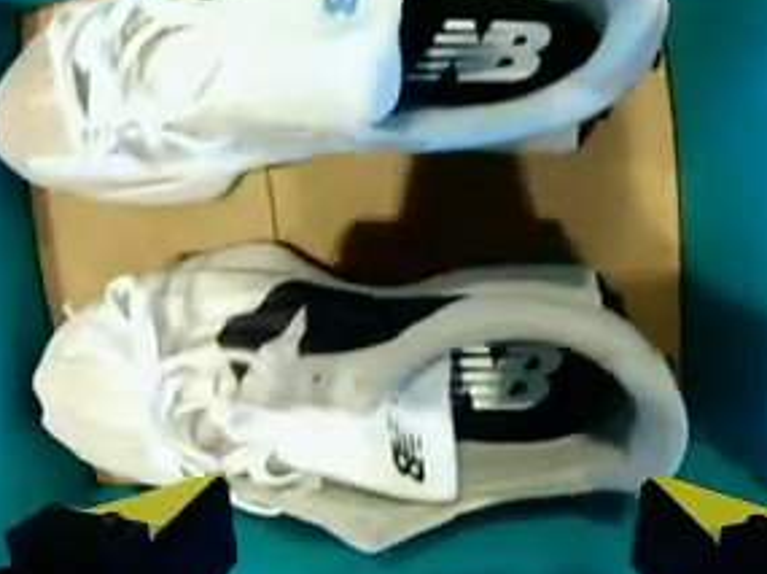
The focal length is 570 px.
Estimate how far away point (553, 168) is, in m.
0.274
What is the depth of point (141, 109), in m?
0.167
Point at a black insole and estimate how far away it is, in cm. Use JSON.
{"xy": [515, 389], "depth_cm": 23.3}
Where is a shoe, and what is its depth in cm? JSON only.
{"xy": [378, 416], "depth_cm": 18.3}
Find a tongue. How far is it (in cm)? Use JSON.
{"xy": [294, 47], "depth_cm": 15.6}
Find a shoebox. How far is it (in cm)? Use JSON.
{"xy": [717, 195], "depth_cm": 24.5}
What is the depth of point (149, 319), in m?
0.201
